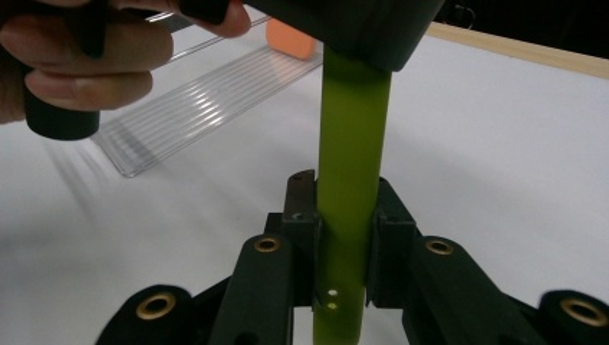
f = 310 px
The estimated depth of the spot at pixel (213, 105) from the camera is 31cm.
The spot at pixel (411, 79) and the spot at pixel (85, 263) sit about 31cm from each other.
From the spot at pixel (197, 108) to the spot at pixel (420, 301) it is 29cm.
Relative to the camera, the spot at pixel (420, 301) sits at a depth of 6cm.
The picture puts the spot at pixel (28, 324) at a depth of 17cm.
